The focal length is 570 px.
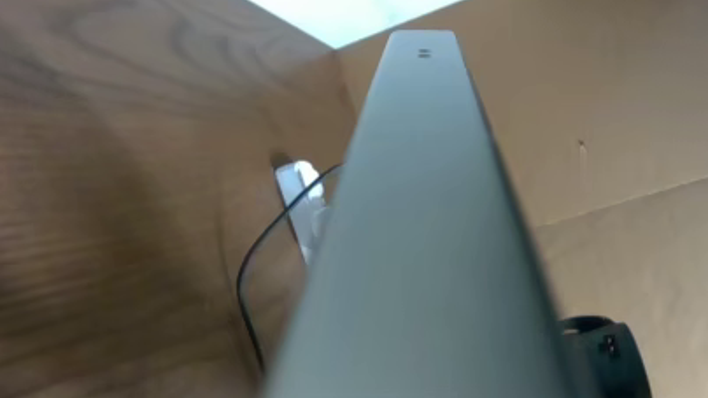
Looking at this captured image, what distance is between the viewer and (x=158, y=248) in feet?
1.354

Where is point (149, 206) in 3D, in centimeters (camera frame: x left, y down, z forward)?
(14.1, 0.6, 42.1)

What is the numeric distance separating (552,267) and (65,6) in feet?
2.630

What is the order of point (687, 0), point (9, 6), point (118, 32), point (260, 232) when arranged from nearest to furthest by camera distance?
point (9, 6)
point (118, 32)
point (260, 232)
point (687, 0)

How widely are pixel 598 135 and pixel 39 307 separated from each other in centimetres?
85.3

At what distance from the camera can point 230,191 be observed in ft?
1.756

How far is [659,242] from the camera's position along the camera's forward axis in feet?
2.953

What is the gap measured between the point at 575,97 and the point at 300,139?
0.481 meters

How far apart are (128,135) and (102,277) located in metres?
0.115

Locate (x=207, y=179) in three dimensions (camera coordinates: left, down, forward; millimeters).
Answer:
(122, -15, 507)

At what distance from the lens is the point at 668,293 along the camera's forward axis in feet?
2.951

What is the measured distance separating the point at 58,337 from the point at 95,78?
0.185 metres

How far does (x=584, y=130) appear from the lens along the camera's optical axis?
929 mm

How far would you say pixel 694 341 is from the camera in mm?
889

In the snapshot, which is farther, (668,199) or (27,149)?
(668,199)

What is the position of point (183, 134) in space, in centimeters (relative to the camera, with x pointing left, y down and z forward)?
(13.7, -5.2, 49.3)

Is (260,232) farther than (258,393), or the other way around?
(260,232)

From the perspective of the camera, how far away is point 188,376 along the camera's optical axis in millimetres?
394

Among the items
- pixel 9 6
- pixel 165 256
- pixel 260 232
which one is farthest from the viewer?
pixel 260 232

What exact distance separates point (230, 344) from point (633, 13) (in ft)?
2.689

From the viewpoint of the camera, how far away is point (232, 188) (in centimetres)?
54.1

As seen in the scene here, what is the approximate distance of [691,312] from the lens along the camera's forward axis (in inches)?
35.01

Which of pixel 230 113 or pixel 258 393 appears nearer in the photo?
pixel 258 393
